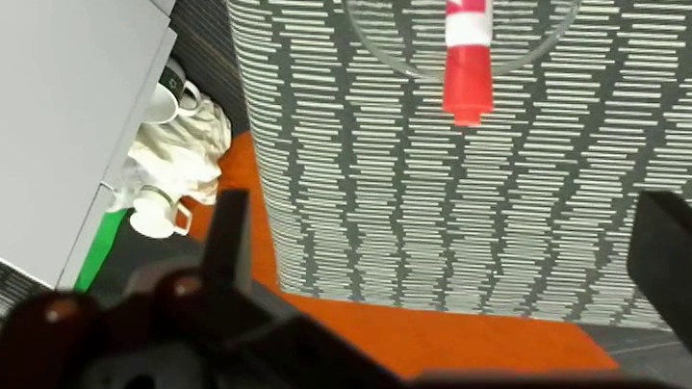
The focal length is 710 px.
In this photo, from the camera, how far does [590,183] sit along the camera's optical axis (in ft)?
1.456

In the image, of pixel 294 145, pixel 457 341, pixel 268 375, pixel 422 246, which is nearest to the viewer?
pixel 268 375

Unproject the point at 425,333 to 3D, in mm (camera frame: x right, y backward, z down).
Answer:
(196, -1812, 344)

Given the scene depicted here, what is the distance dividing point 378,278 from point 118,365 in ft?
1.450

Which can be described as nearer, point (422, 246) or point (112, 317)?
point (112, 317)

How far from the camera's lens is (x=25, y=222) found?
74.5 cm

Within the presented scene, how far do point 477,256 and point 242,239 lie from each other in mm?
400

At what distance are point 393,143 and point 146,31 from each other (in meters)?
0.637

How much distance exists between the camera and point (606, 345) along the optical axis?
71.86 inches

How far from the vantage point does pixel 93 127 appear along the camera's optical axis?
2.769ft

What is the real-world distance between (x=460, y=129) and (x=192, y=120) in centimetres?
83.4

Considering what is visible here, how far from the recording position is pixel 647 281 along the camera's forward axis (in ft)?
0.519

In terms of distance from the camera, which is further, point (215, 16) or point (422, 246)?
point (215, 16)

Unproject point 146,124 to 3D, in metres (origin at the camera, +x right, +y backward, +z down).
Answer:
(-0.332, -1.155, -0.116)

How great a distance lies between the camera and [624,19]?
34.6cm

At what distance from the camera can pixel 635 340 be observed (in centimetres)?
179.4

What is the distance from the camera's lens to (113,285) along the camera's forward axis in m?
1.729

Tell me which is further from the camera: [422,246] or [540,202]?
[422,246]

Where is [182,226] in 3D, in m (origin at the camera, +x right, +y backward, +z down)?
(-0.337, -1.444, 0.066)

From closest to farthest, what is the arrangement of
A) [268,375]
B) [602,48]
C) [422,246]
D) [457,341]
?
[268,375]
[602,48]
[422,246]
[457,341]

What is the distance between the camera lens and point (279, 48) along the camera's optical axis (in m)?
0.375

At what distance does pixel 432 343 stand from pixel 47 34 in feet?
4.248

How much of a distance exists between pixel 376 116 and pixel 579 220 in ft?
0.530
